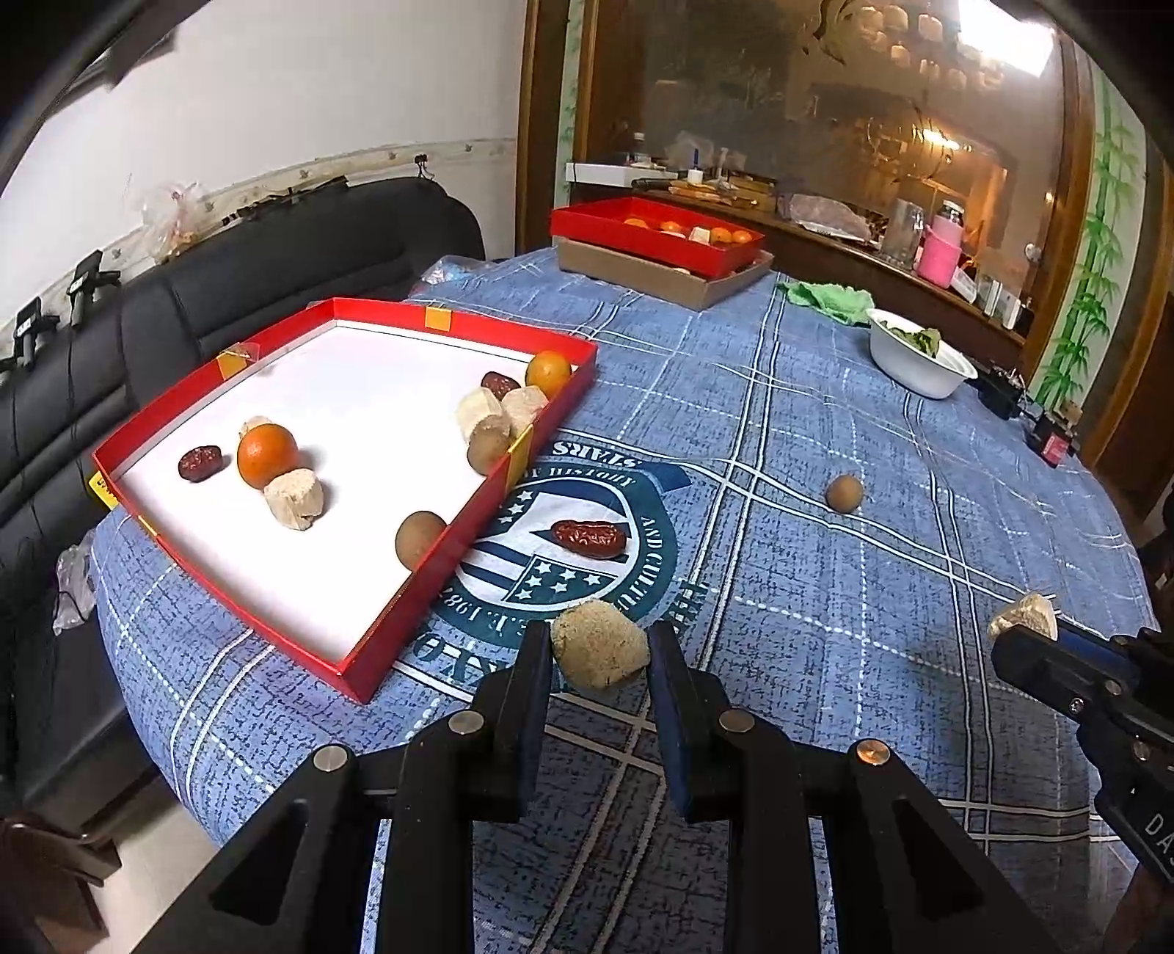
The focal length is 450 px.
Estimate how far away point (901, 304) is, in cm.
66.3
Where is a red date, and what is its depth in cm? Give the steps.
Location: (589, 539)
Edges: (551, 539), (626, 541)
Size in pixels = sqrt((626 - 551)^2 + (541 - 539)^2) = 75 px
Actual size ≈ 3.3 cm
Depth = focal length * actual size / size in pixels = 450 * 3.3 / 75 = 19.8 cm
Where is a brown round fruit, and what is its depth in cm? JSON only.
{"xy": [844, 492], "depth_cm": 22.6}
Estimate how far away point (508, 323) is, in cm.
30.8
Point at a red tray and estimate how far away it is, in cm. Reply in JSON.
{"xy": [353, 665], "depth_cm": 12.5}
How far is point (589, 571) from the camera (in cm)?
19.5
